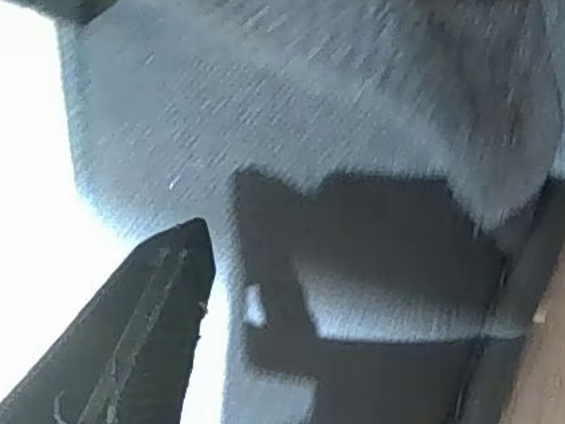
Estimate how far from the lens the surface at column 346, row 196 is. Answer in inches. 4.7 in.
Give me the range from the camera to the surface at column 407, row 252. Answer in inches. 4.6 in.
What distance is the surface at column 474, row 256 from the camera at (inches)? 4.6 in.
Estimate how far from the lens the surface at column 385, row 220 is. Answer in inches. 4.7 in.
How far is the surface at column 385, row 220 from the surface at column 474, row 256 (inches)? 0.5 in.
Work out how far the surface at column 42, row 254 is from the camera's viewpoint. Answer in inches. 6.5 in.
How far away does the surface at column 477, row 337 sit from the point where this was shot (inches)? 4.8 in.
